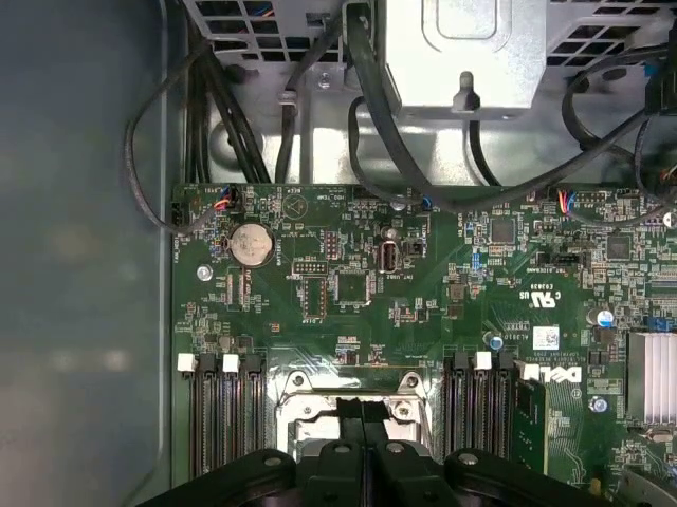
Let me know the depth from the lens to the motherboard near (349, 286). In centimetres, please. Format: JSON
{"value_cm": 21}
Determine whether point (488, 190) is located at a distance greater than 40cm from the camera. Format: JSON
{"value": false}
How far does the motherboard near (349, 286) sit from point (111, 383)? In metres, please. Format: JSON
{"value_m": 0.11}
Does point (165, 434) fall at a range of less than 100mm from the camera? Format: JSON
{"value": false}
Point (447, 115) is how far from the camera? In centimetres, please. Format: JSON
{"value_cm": 13}
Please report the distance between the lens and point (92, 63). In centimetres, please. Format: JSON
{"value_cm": 14}
